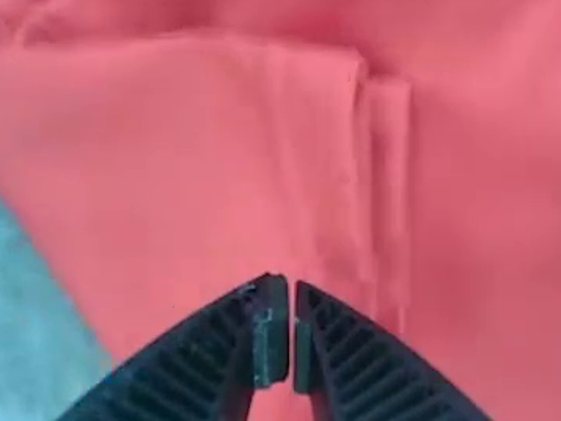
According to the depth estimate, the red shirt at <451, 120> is 139 millimetres from the camera.
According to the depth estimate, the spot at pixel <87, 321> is 174 millimetres from the camera.
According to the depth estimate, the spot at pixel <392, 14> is 134 millimetres from the camera.
